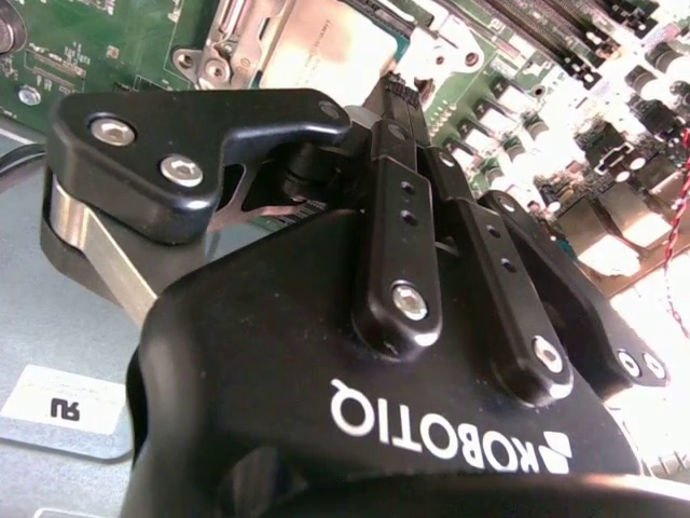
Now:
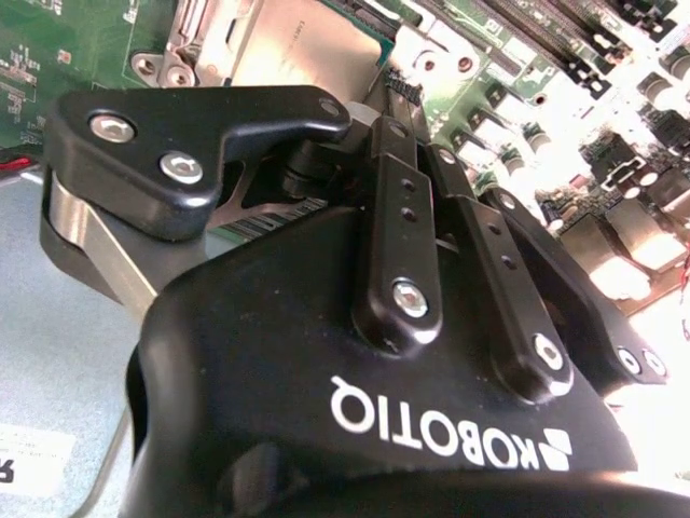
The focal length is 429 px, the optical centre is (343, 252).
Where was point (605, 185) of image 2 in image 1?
[598, 169]
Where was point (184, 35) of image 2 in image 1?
[223, 31]
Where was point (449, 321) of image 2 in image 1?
on the gripper
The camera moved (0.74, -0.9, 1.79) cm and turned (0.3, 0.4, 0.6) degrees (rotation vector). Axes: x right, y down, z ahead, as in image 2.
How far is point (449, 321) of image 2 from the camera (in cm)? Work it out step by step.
Same point in image 1: it moves with the camera, so can't triangulate
Depth by eye ≈ 8.8 cm
